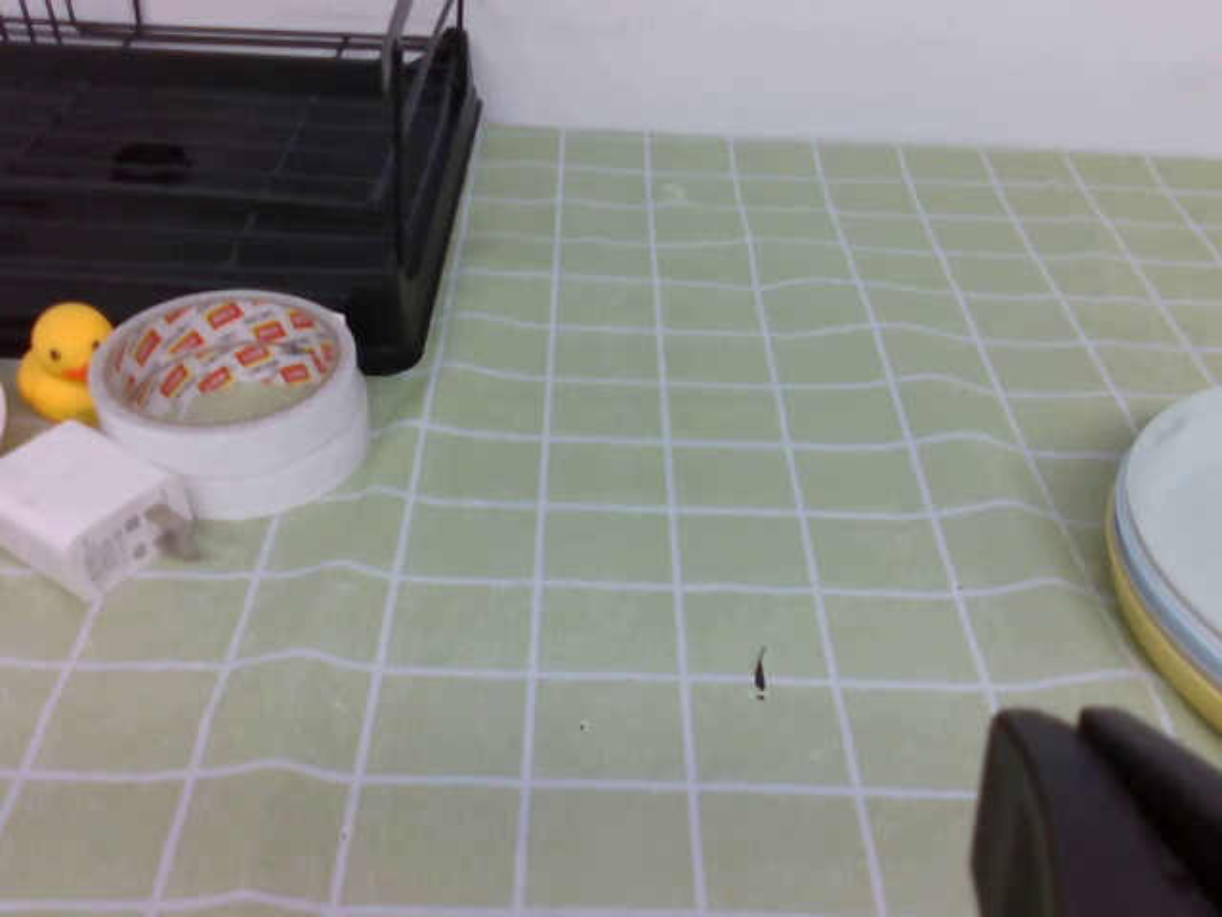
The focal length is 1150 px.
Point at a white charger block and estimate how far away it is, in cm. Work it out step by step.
Pixel: (79, 497)
Opposite edges: (42, 572), (121, 447)
Apparent span = √((121 - 42)² + (572 - 447)²) = 148 px
Real span ≈ 4.6 cm
Depth = focal length × real span / apparent span = 1150 × 4.6 / 148 = 35.7 cm
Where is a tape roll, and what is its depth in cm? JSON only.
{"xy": [201, 344], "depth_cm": 45.0}
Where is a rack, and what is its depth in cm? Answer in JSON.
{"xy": [180, 161], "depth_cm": 56.3}
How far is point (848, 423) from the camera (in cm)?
46.0
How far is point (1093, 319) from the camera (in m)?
0.530
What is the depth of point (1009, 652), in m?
0.378
